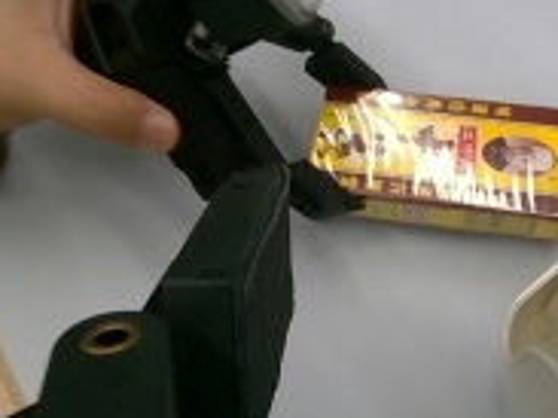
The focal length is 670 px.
- How far off is point 108,175 from whoever took this picture in centimeters? Round it.
- 35 centimeters
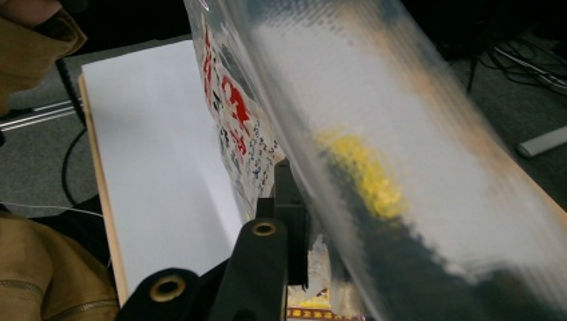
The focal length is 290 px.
- How far off is point 487,106 from whoever took this picture in centimeters? Round it.
- 144 centimeters
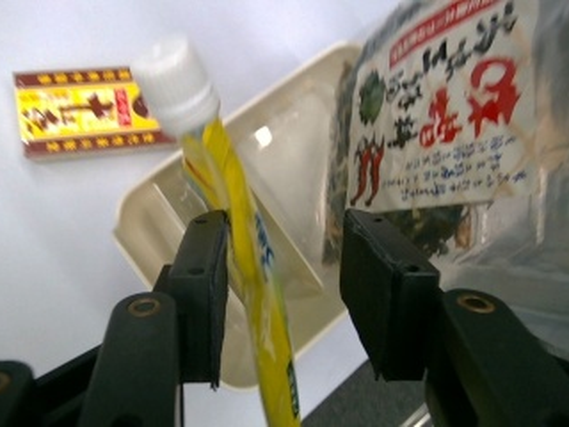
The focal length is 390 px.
- How far off is point 11,239 from whoever took this picture in centimeters? Round it.
- 27 centimeters
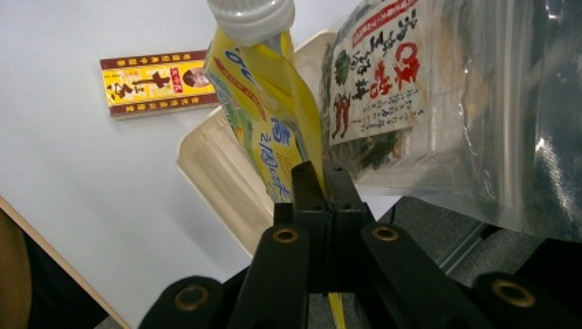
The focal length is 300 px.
- How far off is point 485,178 from whoever took this picture in centimeters? Round it.
- 14 centimeters
